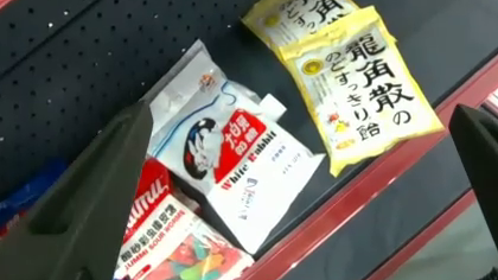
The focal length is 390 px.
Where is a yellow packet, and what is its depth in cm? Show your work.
Pixel: (371, 110)
Edges: (308, 109), (405, 67)
Size in the image = √((405 − 308)² + (109 − 67)²) = 106 px
Physical size ≈ 12.3 cm
Distance from the camera = focal length × physical size ÷ size in the image = 390 × 12.3 ÷ 106 = 45.3 cm
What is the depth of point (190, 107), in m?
0.484
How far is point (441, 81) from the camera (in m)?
0.460
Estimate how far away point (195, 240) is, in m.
0.440
